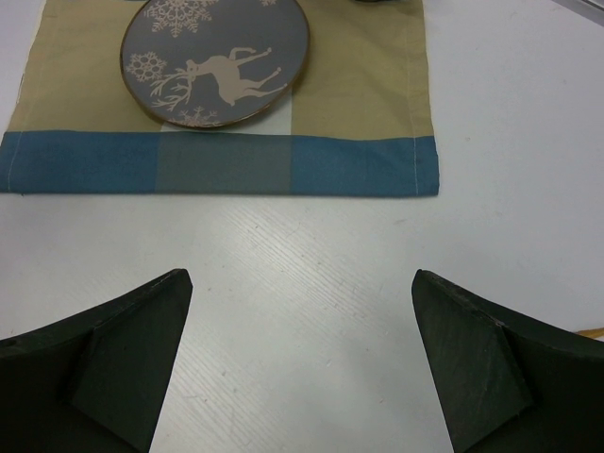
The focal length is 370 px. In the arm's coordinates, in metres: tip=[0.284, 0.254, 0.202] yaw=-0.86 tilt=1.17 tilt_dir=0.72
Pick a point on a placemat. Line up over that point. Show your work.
Placemat: at (351, 134)
Spot straight below the gripper: (311, 316)
Offset right in the picture ≈ 0.044 m
Offset up in the picture ≈ 0.184 m
Picture right, in the arm's axes = (cos(yaw), sin(yaw)) = (cos(-0.86), sin(-0.86)) = (0.652, -0.758)
Picture up, in the arm's axes = (-sin(yaw), cos(yaw)) = (0.758, 0.652)
Move = offset right * picture right + offset up * picture up = 0.044 * (0.652, -0.758) + 0.184 * (0.758, 0.652) = (0.168, 0.087) m
New position = tip + move = (0.284, 0.254) + (0.168, 0.087) = (0.452, 0.341) m
Distance to move = sqrt(0.168^2 + 0.087^2) = 0.189 m
Lined up before the move (within 0.02 m)? 0.189 >= 0.02, so no
